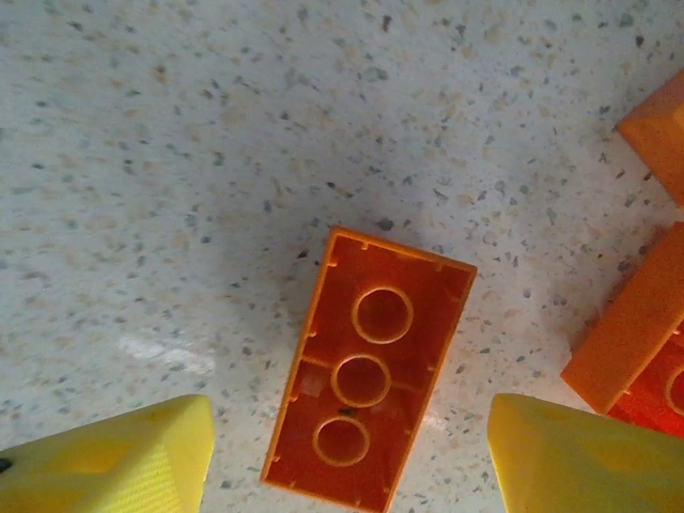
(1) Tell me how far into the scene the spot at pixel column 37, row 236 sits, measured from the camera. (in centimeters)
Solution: 11.3 cm
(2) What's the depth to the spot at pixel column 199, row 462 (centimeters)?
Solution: 8.7 cm
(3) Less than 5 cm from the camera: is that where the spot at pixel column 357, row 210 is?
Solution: no
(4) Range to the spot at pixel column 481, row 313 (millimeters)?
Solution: 111 mm
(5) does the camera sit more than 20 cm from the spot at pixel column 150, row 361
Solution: no
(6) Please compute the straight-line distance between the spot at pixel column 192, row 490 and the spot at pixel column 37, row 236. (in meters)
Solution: 0.080 m
